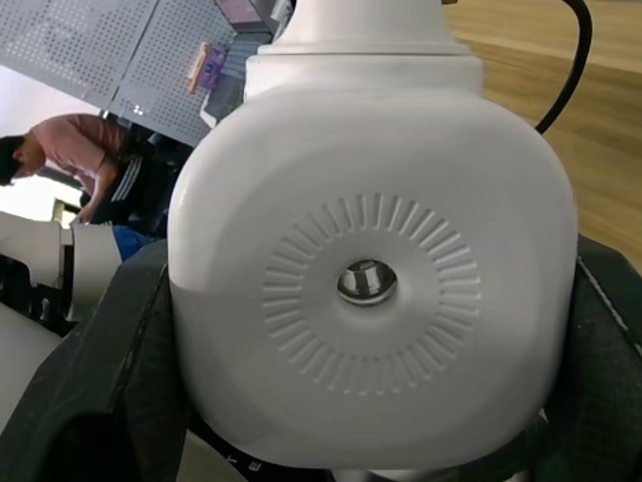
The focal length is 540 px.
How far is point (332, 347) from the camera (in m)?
0.076
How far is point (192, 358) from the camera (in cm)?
7.6
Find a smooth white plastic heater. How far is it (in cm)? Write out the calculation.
Pixel: (372, 225)
Opposite edges: (171, 214), (575, 214)
Size in pixels = 575 - 171 = 404 px
Real size ≈ 5.5 cm
Depth = focal length * real size / size in pixels = 540 * 5.5 / 404 = 7.4 cm
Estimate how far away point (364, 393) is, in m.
0.077
